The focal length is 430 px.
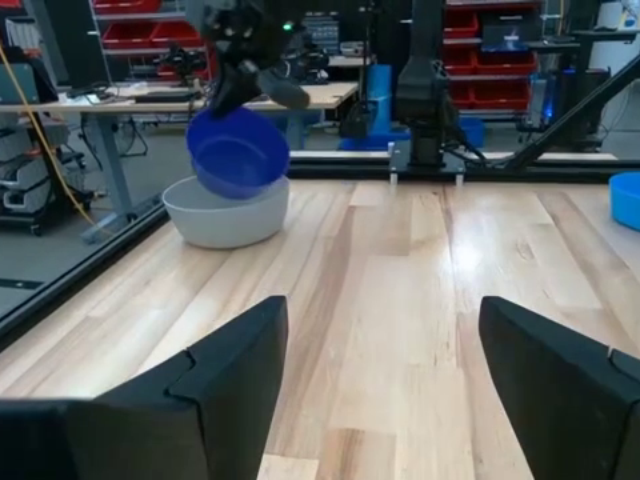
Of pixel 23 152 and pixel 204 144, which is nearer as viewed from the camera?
pixel 204 144

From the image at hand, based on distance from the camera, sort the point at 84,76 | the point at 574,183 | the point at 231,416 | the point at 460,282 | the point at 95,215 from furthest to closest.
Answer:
the point at 95,215, the point at 84,76, the point at 574,183, the point at 460,282, the point at 231,416

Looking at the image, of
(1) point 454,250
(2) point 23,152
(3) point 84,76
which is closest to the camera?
(1) point 454,250

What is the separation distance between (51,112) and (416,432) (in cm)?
270.6

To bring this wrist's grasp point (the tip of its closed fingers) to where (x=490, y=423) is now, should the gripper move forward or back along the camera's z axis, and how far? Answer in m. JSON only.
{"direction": "forward", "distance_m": 0.174}

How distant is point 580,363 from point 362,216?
0.546 meters

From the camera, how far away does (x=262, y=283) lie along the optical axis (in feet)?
1.534

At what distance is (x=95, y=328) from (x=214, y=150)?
0.790ft

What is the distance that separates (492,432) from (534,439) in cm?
22.7

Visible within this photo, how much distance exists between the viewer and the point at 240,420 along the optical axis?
7.5 cm

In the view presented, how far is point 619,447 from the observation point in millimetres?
57

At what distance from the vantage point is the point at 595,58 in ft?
11.073

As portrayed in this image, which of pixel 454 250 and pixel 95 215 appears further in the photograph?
pixel 95 215

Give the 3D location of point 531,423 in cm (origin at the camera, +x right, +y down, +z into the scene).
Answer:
(4.1, 3.6, 8.1)

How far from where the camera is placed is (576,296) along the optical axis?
40.1cm

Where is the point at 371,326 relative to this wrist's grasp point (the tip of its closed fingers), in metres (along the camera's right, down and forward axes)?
(0.030, 0.058, 0.279)

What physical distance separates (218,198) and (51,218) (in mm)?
3003

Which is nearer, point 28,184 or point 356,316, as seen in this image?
point 356,316

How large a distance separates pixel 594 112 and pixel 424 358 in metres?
0.552

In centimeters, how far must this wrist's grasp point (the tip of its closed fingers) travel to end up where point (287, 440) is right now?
21.3

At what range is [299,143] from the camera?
2.605 metres

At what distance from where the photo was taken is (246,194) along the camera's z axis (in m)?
0.543

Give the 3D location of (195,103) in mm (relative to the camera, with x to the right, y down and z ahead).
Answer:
(-628, -694, 2237)

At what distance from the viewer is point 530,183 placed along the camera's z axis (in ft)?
2.266

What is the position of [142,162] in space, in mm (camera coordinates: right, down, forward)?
(-1645, -725, 4117)

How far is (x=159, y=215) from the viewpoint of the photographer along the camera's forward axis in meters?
0.634

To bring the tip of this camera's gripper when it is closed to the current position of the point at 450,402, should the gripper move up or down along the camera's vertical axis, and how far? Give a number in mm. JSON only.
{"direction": "down", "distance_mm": 96}
